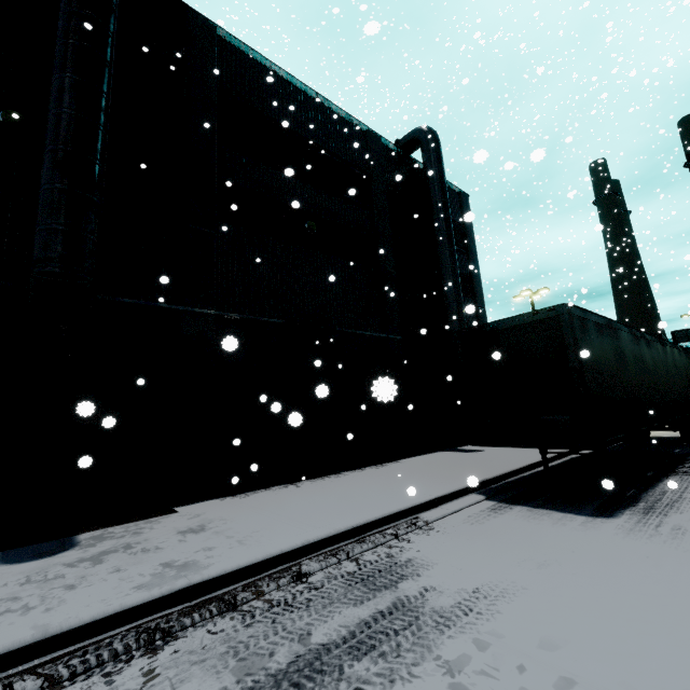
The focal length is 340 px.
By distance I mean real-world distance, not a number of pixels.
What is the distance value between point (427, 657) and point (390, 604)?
34.4 inches

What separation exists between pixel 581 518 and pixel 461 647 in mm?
4567

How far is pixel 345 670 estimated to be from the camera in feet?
9.65

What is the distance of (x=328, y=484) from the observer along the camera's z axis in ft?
31.3

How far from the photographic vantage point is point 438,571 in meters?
4.61

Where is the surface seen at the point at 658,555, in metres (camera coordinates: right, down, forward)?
(4.20, 2.82, 4.62)

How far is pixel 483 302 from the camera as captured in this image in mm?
20422

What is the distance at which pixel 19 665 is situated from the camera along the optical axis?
3.16m

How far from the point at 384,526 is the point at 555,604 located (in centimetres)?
307

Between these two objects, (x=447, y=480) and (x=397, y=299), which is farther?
(x=397, y=299)

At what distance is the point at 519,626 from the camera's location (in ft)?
11.0

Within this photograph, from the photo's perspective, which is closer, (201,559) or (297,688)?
(297,688)

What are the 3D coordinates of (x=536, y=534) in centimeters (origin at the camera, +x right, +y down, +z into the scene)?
(314, 311, 566)

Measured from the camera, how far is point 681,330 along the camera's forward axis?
50.6 m

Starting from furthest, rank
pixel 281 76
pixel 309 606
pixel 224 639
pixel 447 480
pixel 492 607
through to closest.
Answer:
pixel 281 76 > pixel 447 480 > pixel 309 606 > pixel 492 607 > pixel 224 639

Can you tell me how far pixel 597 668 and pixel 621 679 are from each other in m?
0.16

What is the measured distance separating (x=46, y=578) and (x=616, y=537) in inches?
323

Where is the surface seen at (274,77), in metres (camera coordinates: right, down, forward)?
(-2.69, -10.22, 13.16)

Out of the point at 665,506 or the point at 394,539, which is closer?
the point at 394,539

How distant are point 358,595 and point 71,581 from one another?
146 inches

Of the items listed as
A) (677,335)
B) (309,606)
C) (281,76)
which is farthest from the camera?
(677,335)

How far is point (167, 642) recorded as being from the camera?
350 centimetres

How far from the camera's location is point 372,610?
3.80 m
